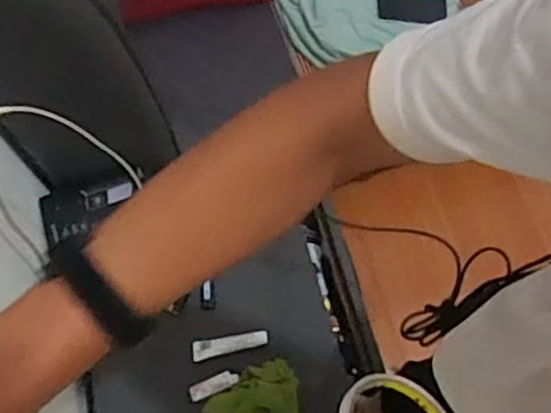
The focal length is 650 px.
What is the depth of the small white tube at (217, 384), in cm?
103.5
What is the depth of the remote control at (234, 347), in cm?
106.1
